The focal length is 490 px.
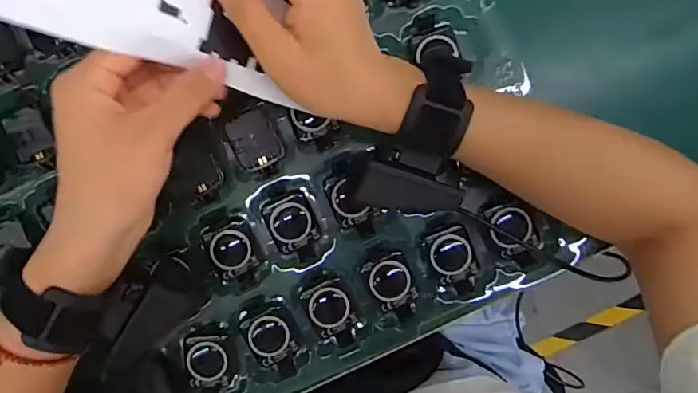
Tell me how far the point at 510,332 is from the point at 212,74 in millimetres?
417

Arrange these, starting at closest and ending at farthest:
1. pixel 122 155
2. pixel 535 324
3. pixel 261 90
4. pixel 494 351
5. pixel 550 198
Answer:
pixel 122 155 → pixel 261 90 → pixel 550 198 → pixel 494 351 → pixel 535 324

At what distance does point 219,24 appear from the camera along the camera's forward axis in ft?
0.816

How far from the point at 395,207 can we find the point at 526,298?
0.873 meters

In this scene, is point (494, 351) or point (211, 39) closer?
point (211, 39)

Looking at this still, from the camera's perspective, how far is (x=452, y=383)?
454 millimetres

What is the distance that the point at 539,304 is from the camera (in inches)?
42.57

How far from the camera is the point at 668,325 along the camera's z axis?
28.2 cm

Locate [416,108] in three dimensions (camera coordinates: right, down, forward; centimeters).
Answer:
(3.7, -4.8, 26.8)

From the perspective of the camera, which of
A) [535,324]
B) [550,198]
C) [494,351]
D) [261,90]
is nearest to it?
[261,90]

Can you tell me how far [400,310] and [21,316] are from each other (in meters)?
0.227

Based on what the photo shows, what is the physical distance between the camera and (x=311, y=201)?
340 millimetres

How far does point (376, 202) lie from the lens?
1.106ft

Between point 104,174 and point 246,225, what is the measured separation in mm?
121

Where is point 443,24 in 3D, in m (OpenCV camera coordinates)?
(0.065, -0.120, 0.344)

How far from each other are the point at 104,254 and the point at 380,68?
0.173 meters

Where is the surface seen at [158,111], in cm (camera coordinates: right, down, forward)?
(-9.5, -4.2, 23.8)

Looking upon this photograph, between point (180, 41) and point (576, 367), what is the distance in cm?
108.2

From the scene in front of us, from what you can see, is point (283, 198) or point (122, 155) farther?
point (283, 198)

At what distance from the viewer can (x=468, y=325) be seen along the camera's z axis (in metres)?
0.495

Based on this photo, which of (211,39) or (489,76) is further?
(489,76)

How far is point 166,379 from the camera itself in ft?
1.077

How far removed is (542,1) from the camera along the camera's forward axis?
0.447 m
